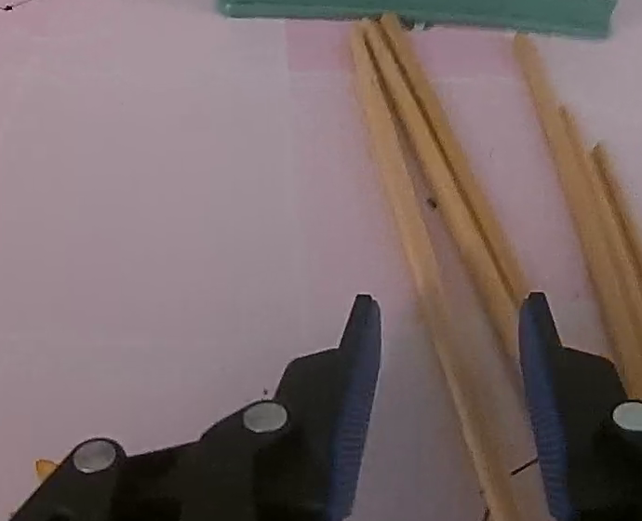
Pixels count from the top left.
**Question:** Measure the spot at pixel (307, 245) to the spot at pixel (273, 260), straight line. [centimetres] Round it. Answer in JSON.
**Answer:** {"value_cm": 1}

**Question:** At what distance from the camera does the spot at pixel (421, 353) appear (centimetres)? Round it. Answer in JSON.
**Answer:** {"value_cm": 14}

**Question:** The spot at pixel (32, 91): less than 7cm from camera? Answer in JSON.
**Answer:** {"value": false}

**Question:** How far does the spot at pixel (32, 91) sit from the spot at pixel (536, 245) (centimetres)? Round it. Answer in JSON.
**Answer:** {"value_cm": 18}

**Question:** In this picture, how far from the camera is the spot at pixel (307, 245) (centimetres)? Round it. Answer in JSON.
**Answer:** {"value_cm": 16}

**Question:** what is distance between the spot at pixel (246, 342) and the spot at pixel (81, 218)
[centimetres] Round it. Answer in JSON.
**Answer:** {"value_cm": 6}

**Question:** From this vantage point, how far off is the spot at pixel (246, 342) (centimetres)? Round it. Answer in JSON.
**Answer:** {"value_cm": 14}

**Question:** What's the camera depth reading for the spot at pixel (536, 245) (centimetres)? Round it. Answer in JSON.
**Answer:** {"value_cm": 16}

